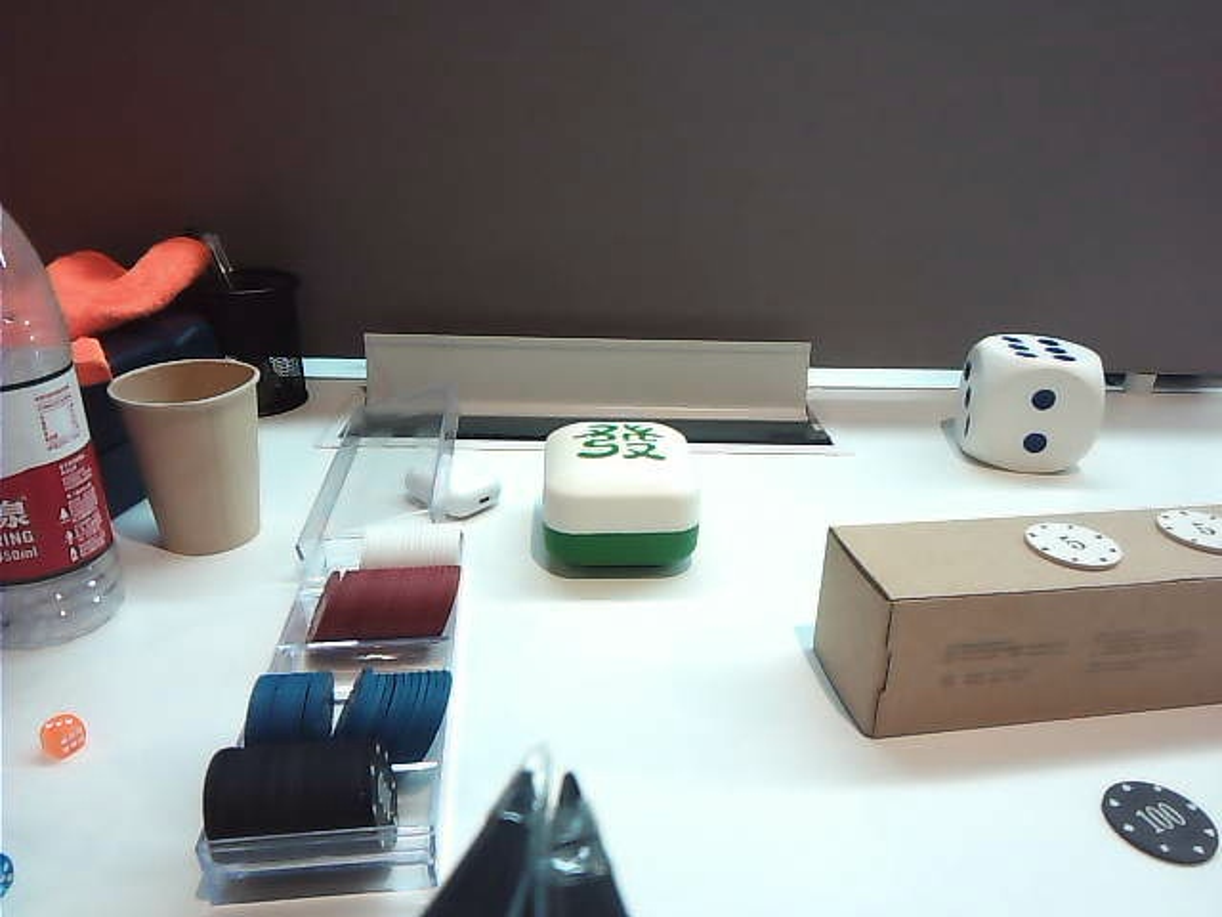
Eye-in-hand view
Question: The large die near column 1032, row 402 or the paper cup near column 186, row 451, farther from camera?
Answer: It's the large die.

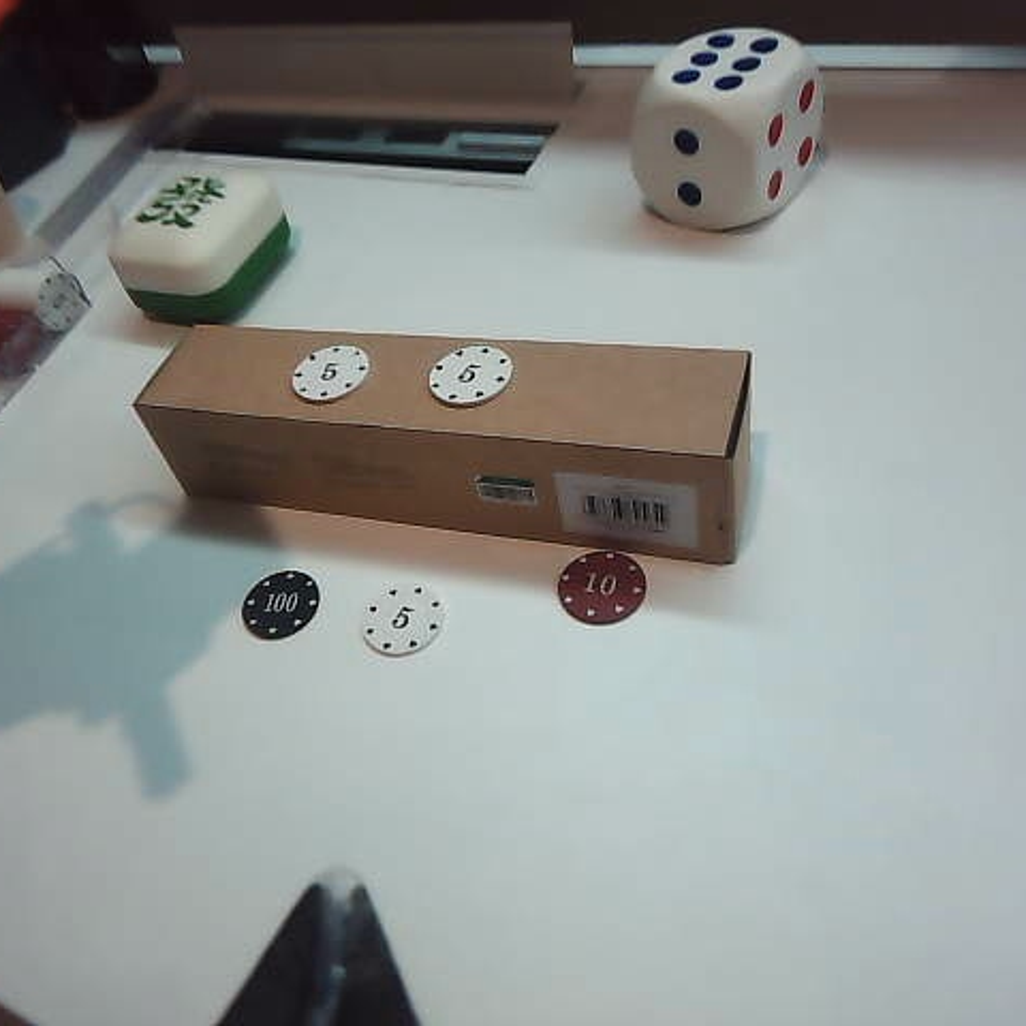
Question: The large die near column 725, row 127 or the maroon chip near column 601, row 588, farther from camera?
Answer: It's the large die.

